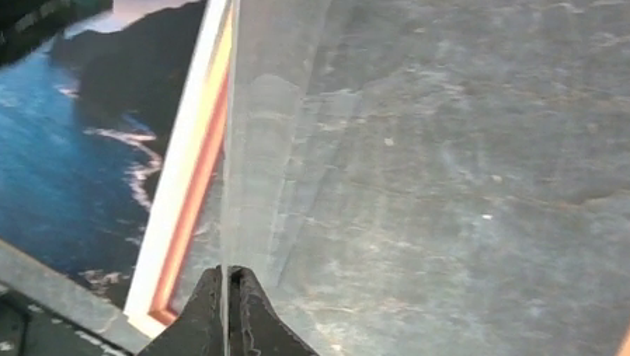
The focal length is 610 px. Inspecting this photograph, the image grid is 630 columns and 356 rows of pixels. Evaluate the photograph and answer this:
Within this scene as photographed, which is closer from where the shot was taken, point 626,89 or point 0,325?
point 626,89

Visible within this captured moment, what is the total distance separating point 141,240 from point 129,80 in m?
0.140

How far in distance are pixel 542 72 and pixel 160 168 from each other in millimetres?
292

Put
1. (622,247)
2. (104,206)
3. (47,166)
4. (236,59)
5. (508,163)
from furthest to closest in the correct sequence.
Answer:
(47,166) > (104,206) > (236,59) > (508,163) > (622,247)

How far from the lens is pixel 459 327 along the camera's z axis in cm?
39.0

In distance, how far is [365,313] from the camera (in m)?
0.416

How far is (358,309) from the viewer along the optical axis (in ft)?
1.372

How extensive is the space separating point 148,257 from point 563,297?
1.025 ft

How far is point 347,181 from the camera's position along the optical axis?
428 millimetres

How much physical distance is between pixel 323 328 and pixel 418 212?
0.106 meters

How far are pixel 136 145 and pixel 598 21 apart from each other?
347mm

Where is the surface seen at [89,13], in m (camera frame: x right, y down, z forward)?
(-0.125, -0.091, 0.327)

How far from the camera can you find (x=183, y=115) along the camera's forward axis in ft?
1.613

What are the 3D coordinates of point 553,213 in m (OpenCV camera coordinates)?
(0.137, 0.022, 0.373)

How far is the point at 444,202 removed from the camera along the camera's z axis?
0.400m

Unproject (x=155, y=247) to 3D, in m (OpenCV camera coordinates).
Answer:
(-0.135, 0.058, 0.496)

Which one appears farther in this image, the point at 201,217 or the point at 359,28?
the point at 201,217

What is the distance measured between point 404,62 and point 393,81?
0.047 ft

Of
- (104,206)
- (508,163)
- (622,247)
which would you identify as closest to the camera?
(622,247)

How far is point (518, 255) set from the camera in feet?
1.243

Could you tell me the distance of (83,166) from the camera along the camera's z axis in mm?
536

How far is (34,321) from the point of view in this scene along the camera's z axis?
1.819 ft

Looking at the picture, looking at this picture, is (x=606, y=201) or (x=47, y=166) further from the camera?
(x=47, y=166)
